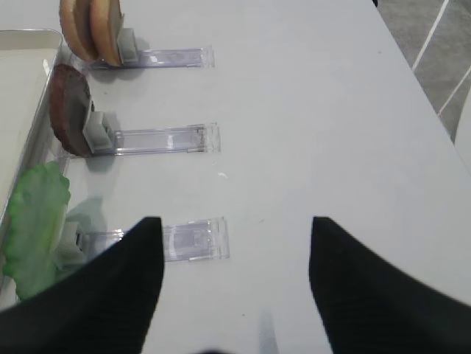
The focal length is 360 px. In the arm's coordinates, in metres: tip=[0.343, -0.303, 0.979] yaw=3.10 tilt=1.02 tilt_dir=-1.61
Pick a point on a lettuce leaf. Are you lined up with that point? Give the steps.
Lettuce leaf: at (33, 221)
Where the gripper would land if lowered vertically: (233, 352)
Offset right in the picture ≈ -0.144 m
Offset up in the picture ≈ 0.069 m
Picture right, in the arm's axes = (cos(yaw), sin(yaw)) = (cos(3.10), sin(3.10)) = (-0.999, 0.042)
Picture up, in the arm's axes = (-sin(yaw), cos(yaw)) = (-0.042, -0.999)
Move = offset right * picture right + offset up * picture up = -0.144 * (-0.999, 0.042) + 0.069 * (-0.042, -0.999) = (0.141, -0.075) m
Goal = tip + move = (0.343, -0.303) + (0.141, -0.075) = (0.484, -0.378) m
Length of the move = sqrt(0.141^2 + (-0.075)^2) = 0.160 m
Lined up (within 0.02 m)? 0.160 >= 0.02, so no
